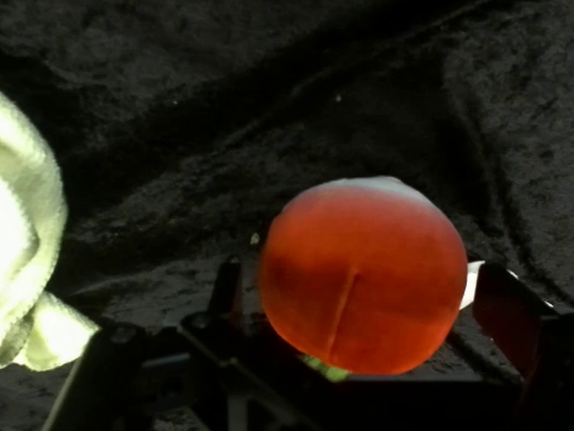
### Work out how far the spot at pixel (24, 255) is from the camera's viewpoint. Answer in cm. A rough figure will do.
About 14 centimetres

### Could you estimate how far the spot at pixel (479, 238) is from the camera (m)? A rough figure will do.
About 0.20 metres

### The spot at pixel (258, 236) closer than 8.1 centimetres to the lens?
No

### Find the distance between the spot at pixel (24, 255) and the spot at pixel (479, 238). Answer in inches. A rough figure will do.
About 7 inches

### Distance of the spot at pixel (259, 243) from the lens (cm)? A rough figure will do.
About 20 centimetres

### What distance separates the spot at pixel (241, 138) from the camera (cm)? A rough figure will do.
About 17 centimetres

